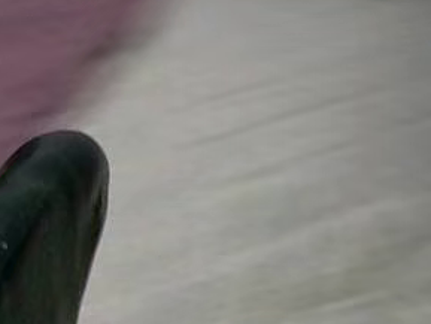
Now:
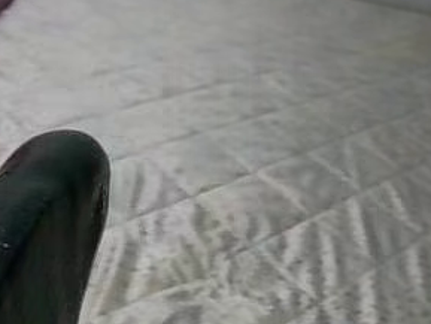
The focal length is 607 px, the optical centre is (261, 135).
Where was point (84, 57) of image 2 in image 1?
[229, 76]
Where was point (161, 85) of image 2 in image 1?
[306, 99]
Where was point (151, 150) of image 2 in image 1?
[305, 162]
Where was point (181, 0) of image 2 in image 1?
[313, 16]
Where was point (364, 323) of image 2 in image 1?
out of view
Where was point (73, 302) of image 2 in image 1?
on the gripper
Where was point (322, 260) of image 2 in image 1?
out of view
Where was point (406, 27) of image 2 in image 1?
out of view
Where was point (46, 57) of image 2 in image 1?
[194, 78]
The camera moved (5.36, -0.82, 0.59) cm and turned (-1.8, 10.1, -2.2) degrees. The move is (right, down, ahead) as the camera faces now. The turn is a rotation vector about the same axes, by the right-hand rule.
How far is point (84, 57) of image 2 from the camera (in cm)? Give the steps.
Same point in image 1: (229, 76)
Lens distortion: small
With the camera's turn undone = (229, 76) rotated by (1.8, -10.1, 2.2) degrees = (122, 52)
Disparity in x = 122 − 84 = 38 px
Pixels from centre = 122 − 261 = -139 px
Depth = (focal length × move right − pixels from centre × move ahead) / disparity = (607 × 5.36 − (-139) × 0.59) / 38 = (3253.52 − (-82.01)) / 38 = 3335.53 / 38 = 87.8 cm
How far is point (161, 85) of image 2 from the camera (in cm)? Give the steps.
Same point in image 1: (306, 99)
Lens distortion: small
With the camera's turn undone = (306, 99) rotated by (1.8, -10.1, 2.2) degrees = (200, 79)
Disparity in x = 200 − 161 = 39 px
Pixels from centre = 200 − 261 = -61 px
Depth = (focal length × move right − pixels from centre × move ahead) / disparity = (607 × 5.36 − (-61) × 0.59) / 39 = (3253.52 − (-35.99)) / 39 = 3289.51 / 39 = 84.3 cm
